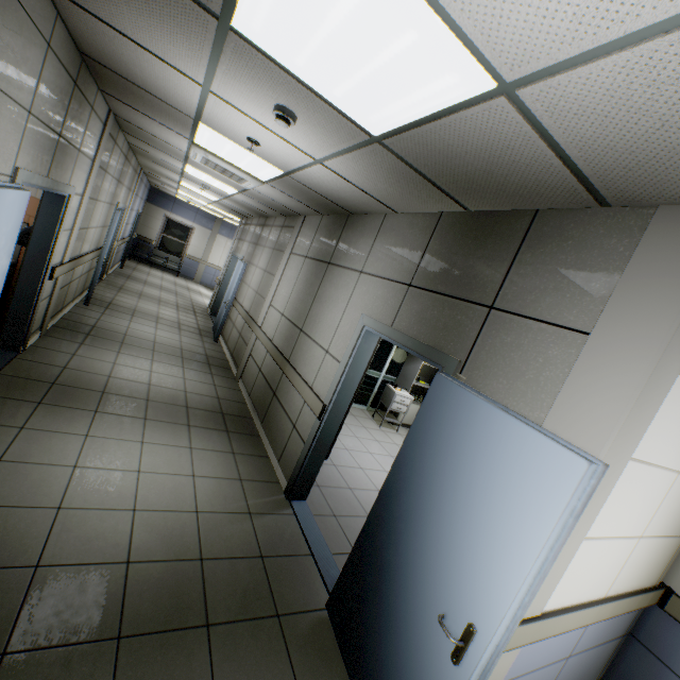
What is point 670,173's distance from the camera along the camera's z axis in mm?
1425

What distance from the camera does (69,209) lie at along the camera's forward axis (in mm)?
4188

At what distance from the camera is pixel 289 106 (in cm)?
228

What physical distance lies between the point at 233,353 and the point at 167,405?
9.28ft

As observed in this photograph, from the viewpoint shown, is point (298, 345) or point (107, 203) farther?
point (107, 203)

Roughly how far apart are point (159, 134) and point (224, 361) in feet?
13.7

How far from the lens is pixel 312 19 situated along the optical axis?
1.43 m

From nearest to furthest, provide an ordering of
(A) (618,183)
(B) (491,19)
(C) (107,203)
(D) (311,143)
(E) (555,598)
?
(B) (491,19) → (A) (618,183) → (E) (555,598) → (D) (311,143) → (C) (107,203)

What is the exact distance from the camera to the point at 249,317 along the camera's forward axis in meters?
6.96

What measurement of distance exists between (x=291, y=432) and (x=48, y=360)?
10.9 ft

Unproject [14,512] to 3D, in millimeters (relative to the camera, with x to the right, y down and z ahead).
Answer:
(-2267, 1202, 2367)

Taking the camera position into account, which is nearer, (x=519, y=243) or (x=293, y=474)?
(x=519, y=243)

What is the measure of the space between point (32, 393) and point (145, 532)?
226cm

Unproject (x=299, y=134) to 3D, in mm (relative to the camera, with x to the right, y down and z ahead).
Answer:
(-319, -1605, 2654)

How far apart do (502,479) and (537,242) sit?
4.81 ft

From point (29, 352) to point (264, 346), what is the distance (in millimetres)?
3082

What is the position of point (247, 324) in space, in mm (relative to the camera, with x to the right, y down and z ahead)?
(-1941, -322, 7098)

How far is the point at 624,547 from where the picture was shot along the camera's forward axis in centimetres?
218

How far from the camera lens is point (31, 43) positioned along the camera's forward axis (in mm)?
2215

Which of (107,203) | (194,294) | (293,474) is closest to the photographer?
(293,474)

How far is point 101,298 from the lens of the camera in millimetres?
7914

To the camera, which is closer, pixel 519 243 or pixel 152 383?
pixel 519 243

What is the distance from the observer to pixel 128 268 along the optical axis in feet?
42.1
